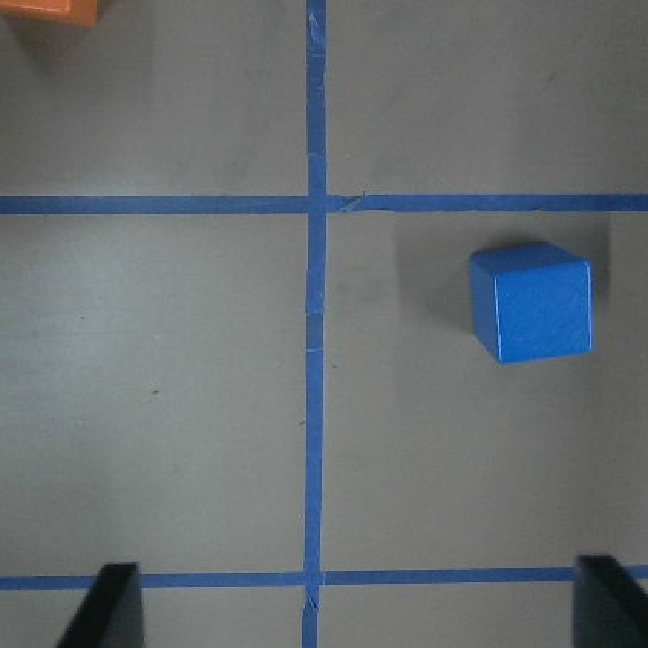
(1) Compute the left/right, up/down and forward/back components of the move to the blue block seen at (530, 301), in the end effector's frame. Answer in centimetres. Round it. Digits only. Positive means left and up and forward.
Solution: (-10, 4, 20)
